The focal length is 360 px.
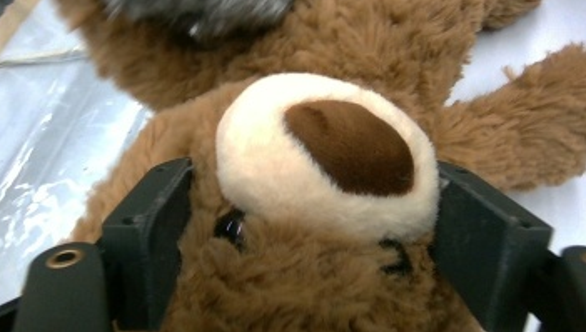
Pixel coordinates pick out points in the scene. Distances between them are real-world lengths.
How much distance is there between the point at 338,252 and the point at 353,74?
0.228ft

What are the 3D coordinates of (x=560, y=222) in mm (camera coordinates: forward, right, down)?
(176, 125, 27)

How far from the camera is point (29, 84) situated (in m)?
0.309

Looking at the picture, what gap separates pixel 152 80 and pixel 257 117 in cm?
8.3

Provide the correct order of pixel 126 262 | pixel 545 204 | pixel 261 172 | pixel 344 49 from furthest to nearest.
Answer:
pixel 545 204 → pixel 344 49 → pixel 261 172 → pixel 126 262

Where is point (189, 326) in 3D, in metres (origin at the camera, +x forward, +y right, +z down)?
(0.080, -0.023, 0.035)

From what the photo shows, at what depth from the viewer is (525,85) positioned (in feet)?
0.488

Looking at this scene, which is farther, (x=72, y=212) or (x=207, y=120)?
(x=72, y=212)

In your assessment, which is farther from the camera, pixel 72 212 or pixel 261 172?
pixel 72 212

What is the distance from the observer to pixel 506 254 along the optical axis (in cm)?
6.9

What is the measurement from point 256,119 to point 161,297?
0.045m

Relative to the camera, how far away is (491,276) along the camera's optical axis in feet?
0.234

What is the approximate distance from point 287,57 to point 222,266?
80mm

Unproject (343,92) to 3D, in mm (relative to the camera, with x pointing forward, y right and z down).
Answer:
(96, 13, -19)

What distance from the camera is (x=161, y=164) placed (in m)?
0.093

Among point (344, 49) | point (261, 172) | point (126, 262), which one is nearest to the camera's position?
point (126, 262)

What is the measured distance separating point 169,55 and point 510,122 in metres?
0.138

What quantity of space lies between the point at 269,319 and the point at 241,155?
0.038 m

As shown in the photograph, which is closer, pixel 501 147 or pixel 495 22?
pixel 501 147

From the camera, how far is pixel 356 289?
0.086m

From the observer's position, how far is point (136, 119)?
0.263 meters

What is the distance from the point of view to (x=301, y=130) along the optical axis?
3.46 inches

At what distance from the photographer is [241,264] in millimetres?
84
